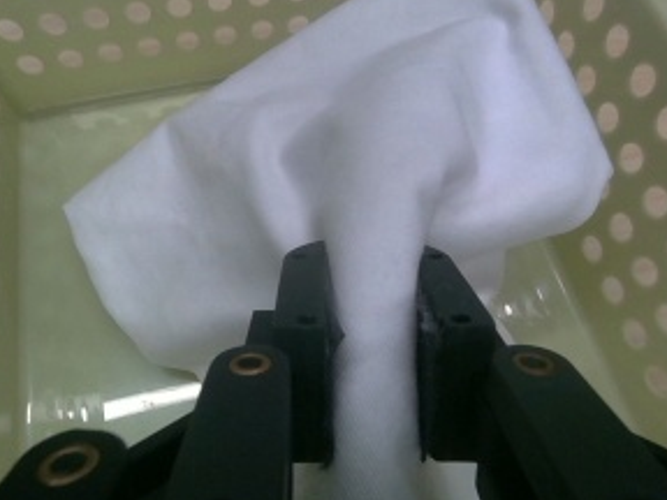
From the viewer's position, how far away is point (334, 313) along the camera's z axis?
3.53 inches

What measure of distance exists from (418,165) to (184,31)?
13.3cm

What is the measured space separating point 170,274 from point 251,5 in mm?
109

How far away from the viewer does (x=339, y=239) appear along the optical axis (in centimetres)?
9.7

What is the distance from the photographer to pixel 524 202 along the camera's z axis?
116mm

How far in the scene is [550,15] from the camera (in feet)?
0.56

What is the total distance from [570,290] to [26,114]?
222mm

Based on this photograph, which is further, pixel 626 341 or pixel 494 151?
pixel 626 341

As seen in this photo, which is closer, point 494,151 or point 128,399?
point 494,151

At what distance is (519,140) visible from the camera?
123 millimetres

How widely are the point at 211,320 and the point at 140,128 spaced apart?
10.2 centimetres

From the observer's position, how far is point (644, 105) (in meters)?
0.14

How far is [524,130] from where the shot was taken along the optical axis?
12.4 cm

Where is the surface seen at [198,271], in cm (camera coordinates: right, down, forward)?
(-4.1, 0.7, 15.0)

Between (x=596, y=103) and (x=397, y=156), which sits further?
(x=596, y=103)

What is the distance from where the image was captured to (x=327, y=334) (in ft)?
0.26

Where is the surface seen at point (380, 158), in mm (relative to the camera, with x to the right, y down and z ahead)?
(10, -19, 103)

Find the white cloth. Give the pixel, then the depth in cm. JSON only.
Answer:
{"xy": [369, 158], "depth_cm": 10.4}
